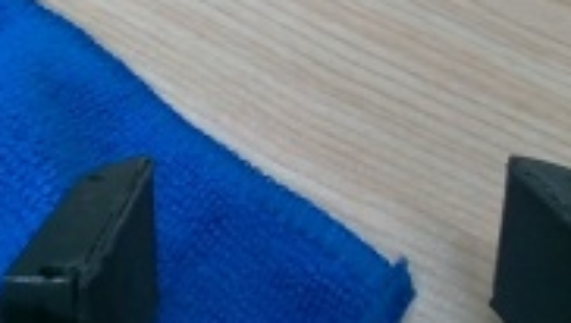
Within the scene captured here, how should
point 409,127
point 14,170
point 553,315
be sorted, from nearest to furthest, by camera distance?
point 553,315 < point 14,170 < point 409,127

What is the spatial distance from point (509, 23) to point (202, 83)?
6.4 centimetres

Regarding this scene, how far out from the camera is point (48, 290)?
65 mm

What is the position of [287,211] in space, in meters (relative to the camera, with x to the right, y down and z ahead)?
(0.000, 0.007, 0.101)

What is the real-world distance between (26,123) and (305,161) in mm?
49

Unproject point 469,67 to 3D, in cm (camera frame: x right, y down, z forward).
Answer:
(3.7, -1.9, 13.7)

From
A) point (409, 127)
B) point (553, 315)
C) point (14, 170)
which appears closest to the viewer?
point (553, 315)

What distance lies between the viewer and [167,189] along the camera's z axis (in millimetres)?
104

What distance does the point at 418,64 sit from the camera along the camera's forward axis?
137mm

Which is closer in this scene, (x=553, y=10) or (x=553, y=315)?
(x=553, y=315)

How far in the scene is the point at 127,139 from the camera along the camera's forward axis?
0.11 meters

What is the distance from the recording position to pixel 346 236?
114 millimetres

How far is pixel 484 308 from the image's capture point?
4.47 inches

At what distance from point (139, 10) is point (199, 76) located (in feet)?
0.07

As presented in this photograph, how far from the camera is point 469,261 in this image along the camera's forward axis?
0.386 feet

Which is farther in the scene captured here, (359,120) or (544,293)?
(359,120)

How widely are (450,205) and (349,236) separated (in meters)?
0.02

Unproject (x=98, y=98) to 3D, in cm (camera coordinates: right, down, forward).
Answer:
(-3.2, -1.1, 11.6)

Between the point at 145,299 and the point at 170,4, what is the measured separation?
7.8 cm

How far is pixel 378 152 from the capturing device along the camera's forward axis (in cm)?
12.8

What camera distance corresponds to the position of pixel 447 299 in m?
0.11

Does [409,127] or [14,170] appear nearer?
[14,170]
